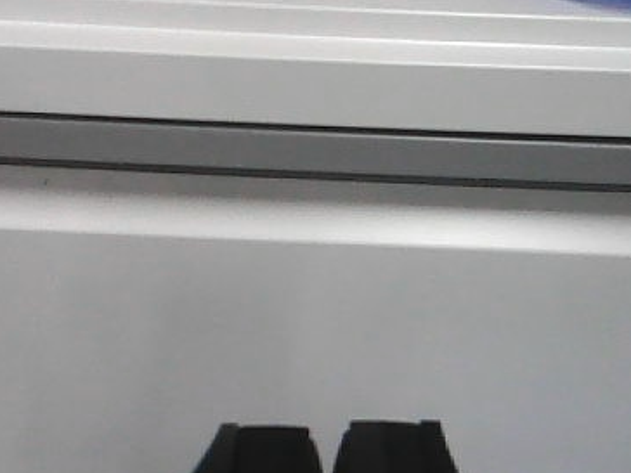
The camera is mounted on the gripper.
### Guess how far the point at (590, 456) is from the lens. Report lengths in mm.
374 mm

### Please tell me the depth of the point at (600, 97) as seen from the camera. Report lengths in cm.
30 cm

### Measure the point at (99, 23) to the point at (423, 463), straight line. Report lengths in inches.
10 in

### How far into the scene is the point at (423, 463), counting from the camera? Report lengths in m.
0.10 m

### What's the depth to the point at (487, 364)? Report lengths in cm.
35 cm

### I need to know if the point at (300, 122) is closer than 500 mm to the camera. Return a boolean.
true

